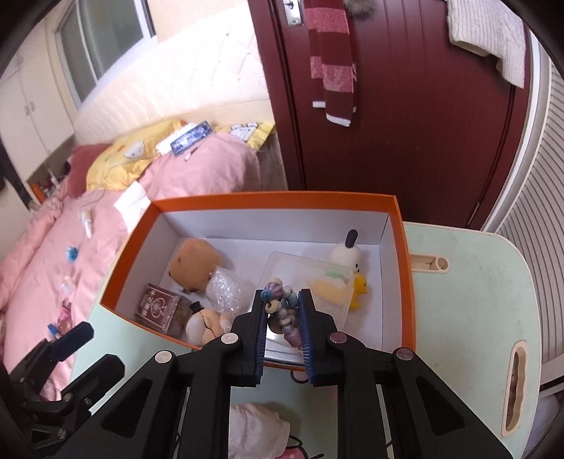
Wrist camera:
1. Is the surface at (450, 205) set back farther from the camera than the surface at (174, 210)? Answer yes or no.
yes
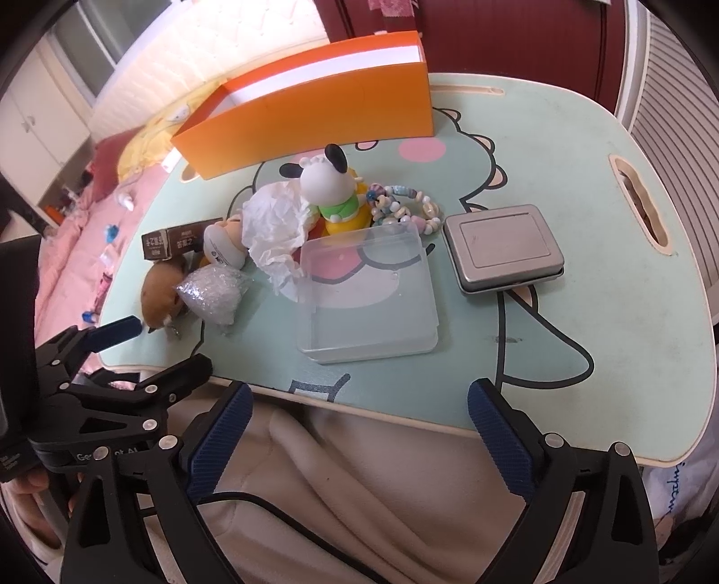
2. Is the surface at (240, 163) set back farther from the camera than the surface at (231, 370)? Answer yes or no.
yes
